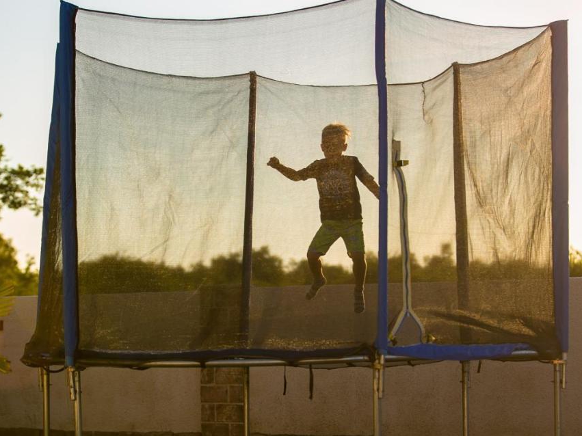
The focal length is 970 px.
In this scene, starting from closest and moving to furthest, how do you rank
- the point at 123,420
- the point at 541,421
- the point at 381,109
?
the point at 381,109 → the point at 541,421 → the point at 123,420

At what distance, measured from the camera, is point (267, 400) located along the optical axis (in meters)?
7.84

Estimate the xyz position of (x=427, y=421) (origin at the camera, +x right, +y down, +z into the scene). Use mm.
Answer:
(1027, 1541, 7326)

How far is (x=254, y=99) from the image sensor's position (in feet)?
18.7

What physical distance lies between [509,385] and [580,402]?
0.51 metres

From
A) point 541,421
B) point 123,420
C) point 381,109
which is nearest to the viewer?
point 381,109

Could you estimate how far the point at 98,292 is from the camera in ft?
17.8

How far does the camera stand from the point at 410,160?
209 inches

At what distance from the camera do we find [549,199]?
5.70 m

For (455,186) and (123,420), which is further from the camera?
(123,420)

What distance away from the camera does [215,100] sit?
567 centimetres

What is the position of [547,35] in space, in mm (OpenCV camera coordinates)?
(1545, -1102, 5869)

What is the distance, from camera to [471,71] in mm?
5664

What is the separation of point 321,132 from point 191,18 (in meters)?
1.04

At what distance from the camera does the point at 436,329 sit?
5.28 metres

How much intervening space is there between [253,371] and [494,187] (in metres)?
3.14

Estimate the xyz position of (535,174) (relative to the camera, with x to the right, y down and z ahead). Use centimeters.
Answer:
(144, -26, 572)

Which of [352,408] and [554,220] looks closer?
[554,220]

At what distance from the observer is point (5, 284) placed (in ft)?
24.8

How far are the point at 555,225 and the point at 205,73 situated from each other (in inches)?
87.6

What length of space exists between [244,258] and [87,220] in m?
0.91

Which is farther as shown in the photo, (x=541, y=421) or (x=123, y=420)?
(x=123, y=420)

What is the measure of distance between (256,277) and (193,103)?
3.55 ft
